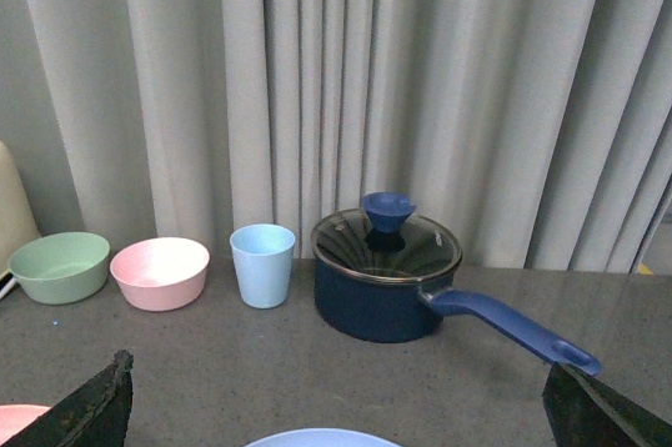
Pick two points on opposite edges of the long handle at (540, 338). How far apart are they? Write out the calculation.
True size ~ 16.2 cm
Edge pixels: (434, 292), (600, 364)
Size in the image = sqrt((600 - 434)**2 + (364 - 292)**2) = 181 px
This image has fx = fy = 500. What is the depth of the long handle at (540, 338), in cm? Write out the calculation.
Distance from the camera = focal length * true size / size in the image = 500 * 16.2 / 181 = 44.8 cm
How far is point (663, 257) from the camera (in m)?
0.664
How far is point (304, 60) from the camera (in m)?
0.545
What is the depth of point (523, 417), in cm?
44.4
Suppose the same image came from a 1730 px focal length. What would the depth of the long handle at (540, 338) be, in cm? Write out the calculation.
Distance from the camera = focal length * true size / size in the image = 1730 * 16.2 / 181 = 154.8 cm
